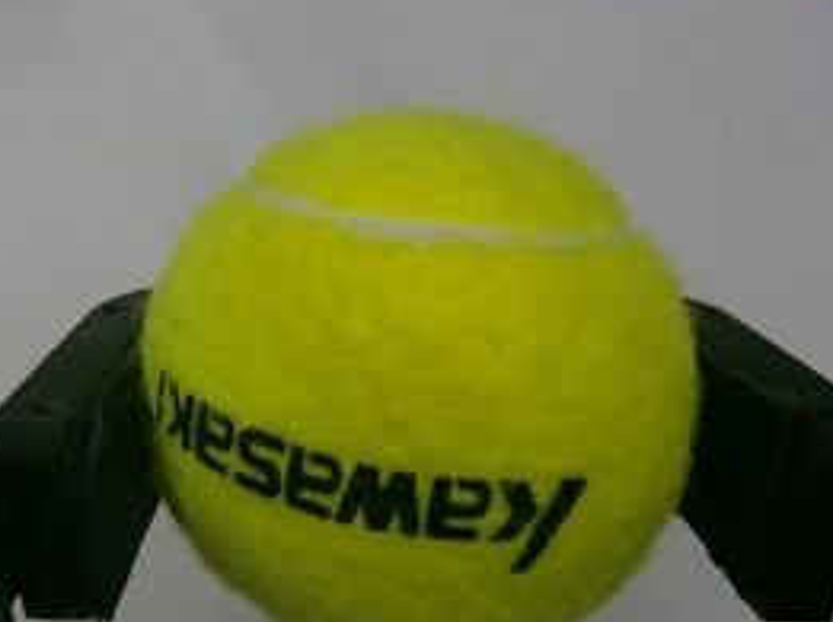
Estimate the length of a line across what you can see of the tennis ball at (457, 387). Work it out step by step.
Physical size ≈ 6.0 cm
Opposite edges: (145, 387), (697, 387)
Size in pixels = 697 − 145 = 552 px
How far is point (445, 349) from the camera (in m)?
0.063
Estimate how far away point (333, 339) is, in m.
0.064
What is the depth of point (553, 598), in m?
0.068
